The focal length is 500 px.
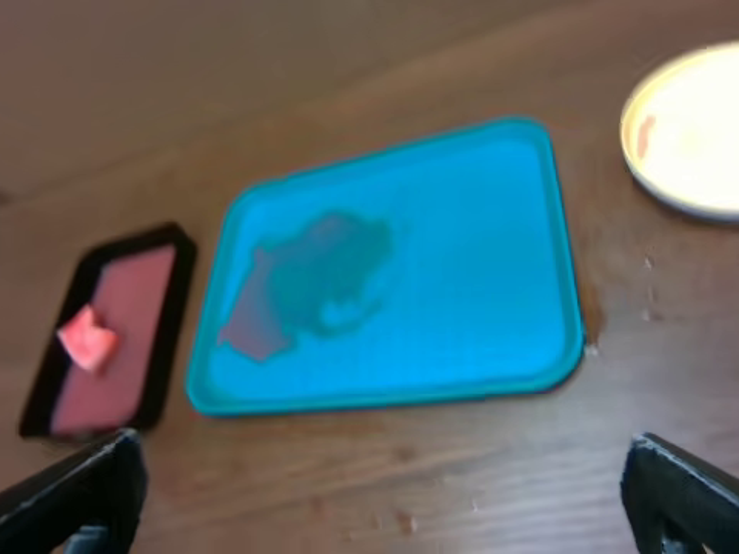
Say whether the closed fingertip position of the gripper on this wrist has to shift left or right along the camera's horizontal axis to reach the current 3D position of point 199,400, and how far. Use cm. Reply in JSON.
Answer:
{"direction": "left", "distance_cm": 18.2}

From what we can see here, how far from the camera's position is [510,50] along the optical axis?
62.0cm

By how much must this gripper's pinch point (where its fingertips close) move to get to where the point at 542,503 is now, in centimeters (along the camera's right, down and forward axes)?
(12.6, 13.3, 27.0)

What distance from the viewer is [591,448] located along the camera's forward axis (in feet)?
1.208

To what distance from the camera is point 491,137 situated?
1.811 ft

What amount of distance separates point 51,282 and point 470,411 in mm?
706

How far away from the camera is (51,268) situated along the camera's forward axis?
0.819 m

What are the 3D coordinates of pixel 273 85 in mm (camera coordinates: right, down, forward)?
(-144, -288, 750)

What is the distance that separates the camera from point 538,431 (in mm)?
390

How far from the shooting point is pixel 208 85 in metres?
0.758

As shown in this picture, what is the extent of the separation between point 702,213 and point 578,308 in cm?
13.2

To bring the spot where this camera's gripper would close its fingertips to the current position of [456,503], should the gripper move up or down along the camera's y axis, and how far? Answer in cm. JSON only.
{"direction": "down", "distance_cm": 14.4}

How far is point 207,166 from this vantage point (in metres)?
0.776

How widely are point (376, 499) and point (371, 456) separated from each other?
3.5 cm

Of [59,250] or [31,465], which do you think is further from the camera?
[59,250]

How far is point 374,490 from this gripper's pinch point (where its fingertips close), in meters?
0.358

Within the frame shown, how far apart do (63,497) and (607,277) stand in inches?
17.09

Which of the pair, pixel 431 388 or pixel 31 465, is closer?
pixel 431 388

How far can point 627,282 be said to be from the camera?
417 mm

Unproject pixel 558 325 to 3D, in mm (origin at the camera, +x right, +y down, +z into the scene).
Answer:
(161, 41, 421)

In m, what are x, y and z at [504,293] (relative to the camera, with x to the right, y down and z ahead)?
(0.125, 0.015, 0.458)

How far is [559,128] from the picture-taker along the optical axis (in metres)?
0.528

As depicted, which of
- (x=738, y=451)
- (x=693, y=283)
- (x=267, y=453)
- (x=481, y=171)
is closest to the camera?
(x=738, y=451)

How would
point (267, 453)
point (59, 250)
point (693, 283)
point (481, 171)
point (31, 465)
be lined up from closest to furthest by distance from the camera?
point (693, 283) < point (267, 453) < point (481, 171) < point (31, 465) < point (59, 250)

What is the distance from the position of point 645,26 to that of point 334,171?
0.392 meters

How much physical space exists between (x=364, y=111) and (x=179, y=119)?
1.089ft
